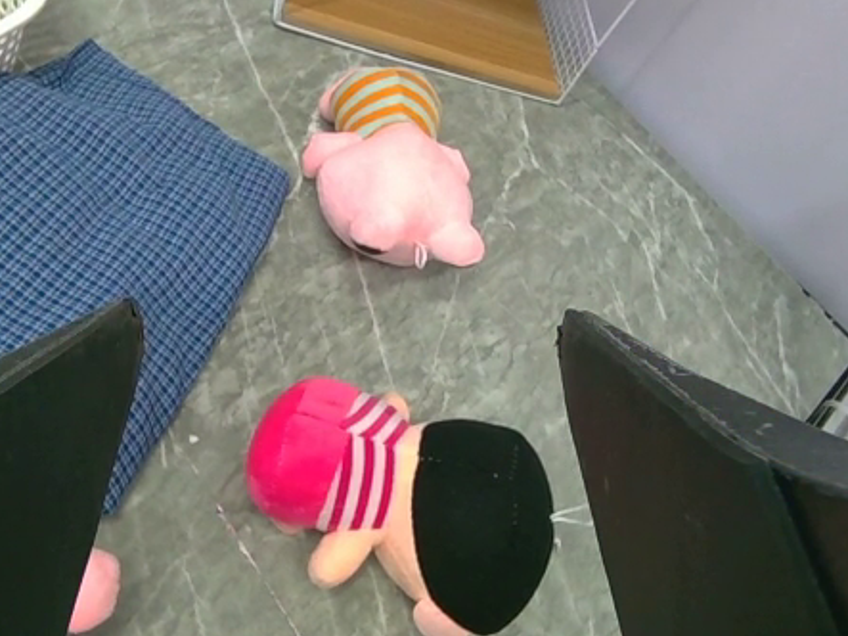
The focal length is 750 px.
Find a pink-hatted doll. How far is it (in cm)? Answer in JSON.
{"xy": [446, 499], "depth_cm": 39.2}
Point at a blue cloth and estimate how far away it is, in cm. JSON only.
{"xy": [64, 190], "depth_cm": 45.2}
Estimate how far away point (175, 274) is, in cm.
46.8
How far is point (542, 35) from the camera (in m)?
0.82
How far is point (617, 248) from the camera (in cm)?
67.9
